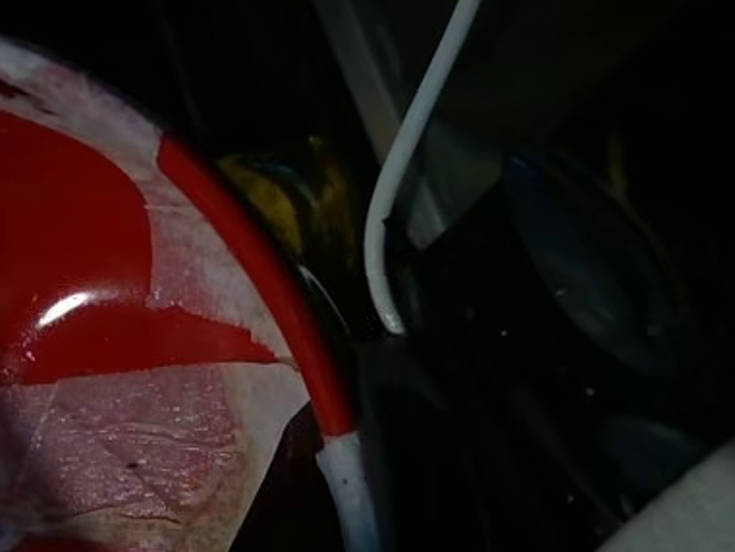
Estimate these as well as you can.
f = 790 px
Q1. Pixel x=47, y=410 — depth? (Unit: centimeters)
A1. 13.2 cm.

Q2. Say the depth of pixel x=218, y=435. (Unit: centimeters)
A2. 12.3 cm.

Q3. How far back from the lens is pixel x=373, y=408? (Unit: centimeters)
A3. 7.0 cm.

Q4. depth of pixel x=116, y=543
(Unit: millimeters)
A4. 131 mm.

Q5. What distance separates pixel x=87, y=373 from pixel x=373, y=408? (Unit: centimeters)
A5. 7.7 cm.

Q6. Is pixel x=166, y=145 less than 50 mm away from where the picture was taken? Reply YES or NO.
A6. NO.

